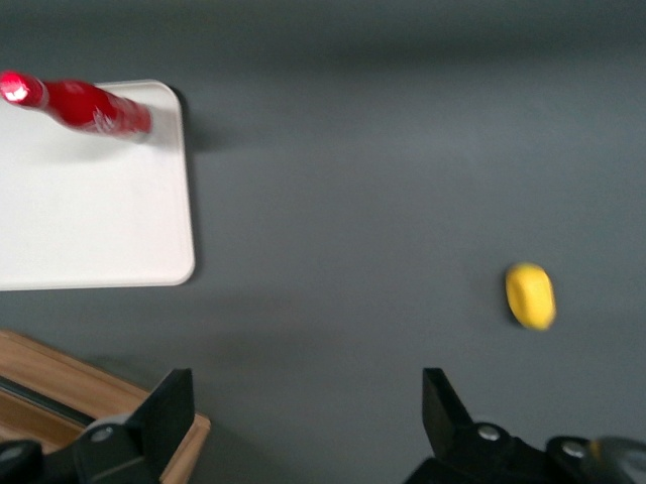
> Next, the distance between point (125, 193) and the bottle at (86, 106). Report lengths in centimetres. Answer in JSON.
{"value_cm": 15.3}
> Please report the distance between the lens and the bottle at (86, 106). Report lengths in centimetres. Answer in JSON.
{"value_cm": 37.8}
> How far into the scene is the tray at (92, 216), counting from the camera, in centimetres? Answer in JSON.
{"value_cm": 51.8}
